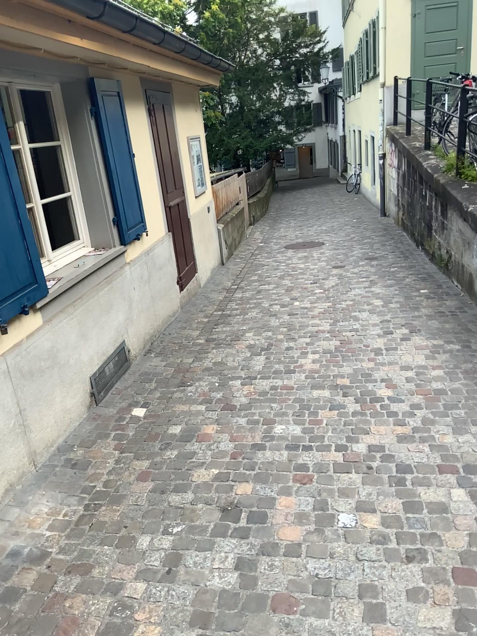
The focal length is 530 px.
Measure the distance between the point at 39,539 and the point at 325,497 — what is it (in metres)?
1.31

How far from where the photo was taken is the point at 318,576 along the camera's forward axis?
2.00m

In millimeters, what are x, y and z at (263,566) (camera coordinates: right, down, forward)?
(102, 1005, 2078)

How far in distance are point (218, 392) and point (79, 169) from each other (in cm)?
197

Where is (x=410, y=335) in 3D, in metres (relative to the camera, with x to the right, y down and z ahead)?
(1.43, 0.20, 4.37)

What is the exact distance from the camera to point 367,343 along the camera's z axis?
4324 millimetres

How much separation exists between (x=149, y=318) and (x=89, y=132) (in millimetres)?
1680

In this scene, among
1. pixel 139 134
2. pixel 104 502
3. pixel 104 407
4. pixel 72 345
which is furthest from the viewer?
pixel 139 134

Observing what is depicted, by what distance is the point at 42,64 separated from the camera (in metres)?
3.58

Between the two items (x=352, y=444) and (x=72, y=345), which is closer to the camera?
(x=352, y=444)

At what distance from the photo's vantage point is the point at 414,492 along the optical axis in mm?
2422

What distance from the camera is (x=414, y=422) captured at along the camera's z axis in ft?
9.93

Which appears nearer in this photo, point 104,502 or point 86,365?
point 104,502

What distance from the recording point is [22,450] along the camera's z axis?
108 inches

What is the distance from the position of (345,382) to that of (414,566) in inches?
68.2

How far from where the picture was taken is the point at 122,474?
282cm

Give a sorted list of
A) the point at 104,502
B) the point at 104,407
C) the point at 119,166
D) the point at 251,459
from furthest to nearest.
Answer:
the point at 119,166 > the point at 104,407 > the point at 251,459 > the point at 104,502

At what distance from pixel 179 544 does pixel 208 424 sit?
3.48 ft

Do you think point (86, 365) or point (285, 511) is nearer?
point (285, 511)

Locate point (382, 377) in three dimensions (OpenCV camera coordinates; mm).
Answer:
(1010, 463, 3672)

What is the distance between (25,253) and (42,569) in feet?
5.15

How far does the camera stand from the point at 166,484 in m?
2.70

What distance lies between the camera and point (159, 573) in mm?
2109
